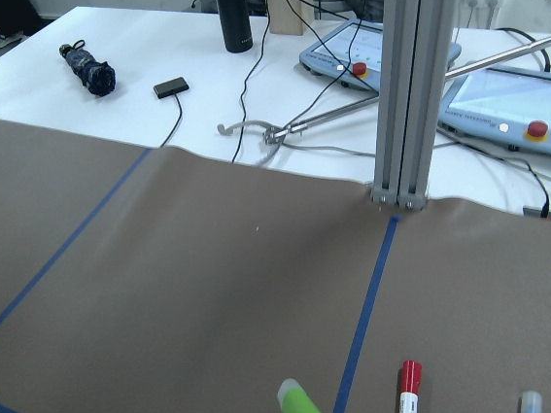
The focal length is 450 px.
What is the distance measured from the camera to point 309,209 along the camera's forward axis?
0.577m

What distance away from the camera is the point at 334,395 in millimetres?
360

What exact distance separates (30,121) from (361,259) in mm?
678

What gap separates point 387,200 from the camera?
55.1 cm

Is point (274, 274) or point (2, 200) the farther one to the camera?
point (2, 200)

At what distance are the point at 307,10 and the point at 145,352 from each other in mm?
856

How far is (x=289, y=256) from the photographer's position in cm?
50.9

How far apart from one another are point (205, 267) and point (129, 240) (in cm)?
10.2

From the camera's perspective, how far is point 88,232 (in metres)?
0.527

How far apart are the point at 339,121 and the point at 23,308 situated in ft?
1.947

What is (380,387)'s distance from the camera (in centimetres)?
36.9

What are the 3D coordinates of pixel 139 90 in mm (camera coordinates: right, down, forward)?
(-282, -240, 938)

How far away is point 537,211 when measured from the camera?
0.563 m

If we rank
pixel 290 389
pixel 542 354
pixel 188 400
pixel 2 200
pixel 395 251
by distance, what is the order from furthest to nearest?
pixel 2 200 > pixel 395 251 > pixel 542 354 > pixel 188 400 > pixel 290 389

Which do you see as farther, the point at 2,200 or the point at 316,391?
the point at 2,200

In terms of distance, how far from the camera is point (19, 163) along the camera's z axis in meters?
0.660

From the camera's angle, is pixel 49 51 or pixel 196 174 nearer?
pixel 196 174

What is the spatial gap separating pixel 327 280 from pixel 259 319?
3.56 inches

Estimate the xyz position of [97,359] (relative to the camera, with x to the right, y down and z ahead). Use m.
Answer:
(-0.151, 0.129, 0.381)

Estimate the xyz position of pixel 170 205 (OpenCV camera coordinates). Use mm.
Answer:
(-137, -1, 586)

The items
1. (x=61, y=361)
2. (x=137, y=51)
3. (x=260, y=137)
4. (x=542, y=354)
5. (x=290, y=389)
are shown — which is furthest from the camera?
(x=137, y=51)

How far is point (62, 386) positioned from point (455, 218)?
455 millimetres

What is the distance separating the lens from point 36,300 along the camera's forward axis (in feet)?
1.421
